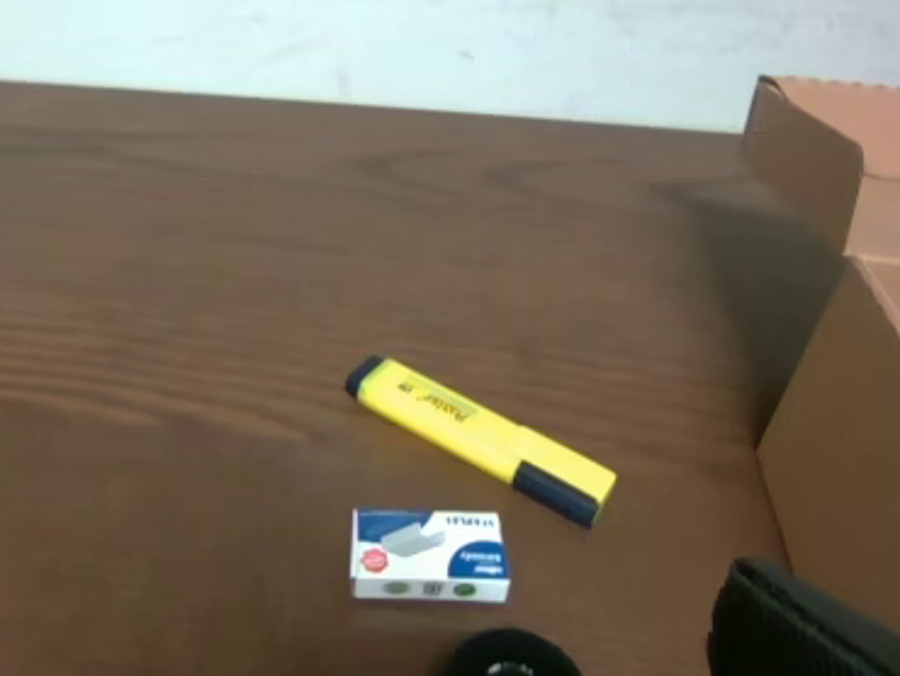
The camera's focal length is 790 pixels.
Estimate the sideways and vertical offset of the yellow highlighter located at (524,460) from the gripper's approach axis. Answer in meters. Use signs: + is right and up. [0.070, -0.111]
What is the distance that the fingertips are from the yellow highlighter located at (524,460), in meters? 0.223
